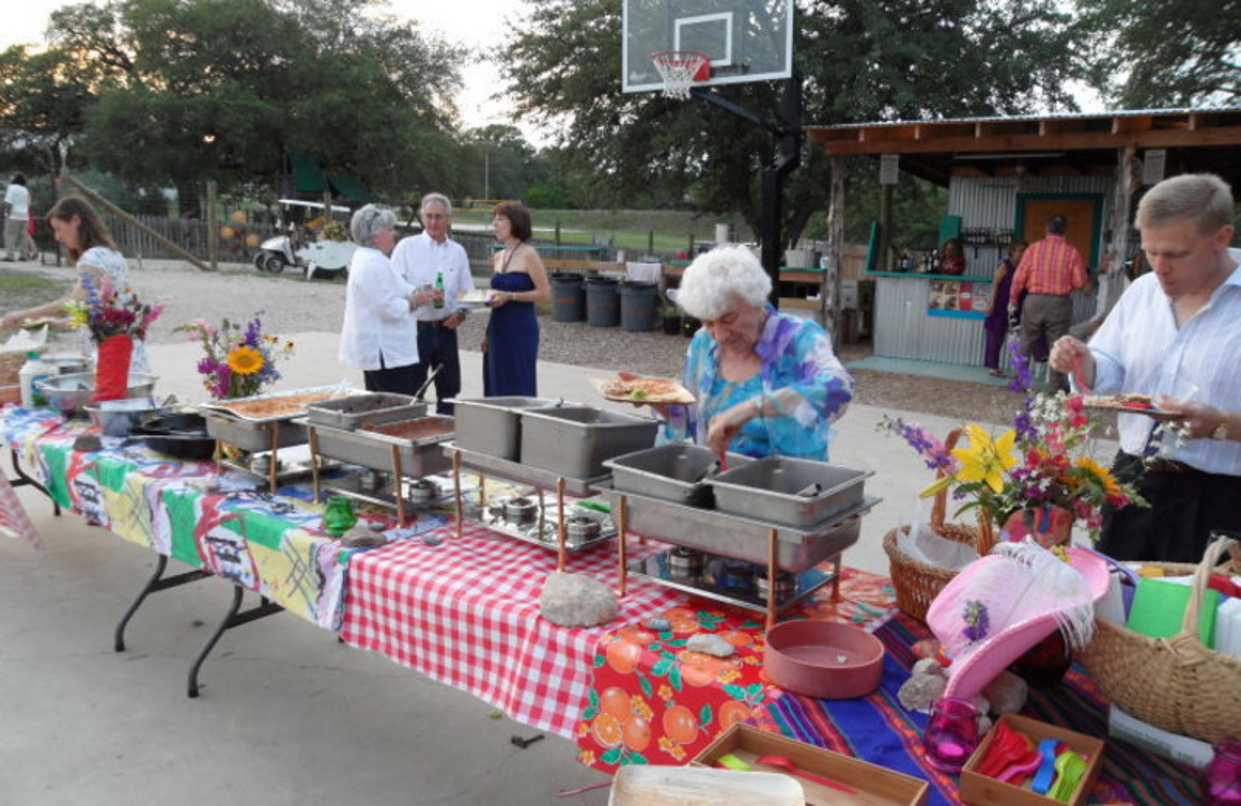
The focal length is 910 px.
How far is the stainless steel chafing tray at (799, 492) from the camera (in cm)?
177.7
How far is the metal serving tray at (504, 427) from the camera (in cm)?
221.7
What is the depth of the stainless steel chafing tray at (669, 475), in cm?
200.8
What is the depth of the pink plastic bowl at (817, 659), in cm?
161.0
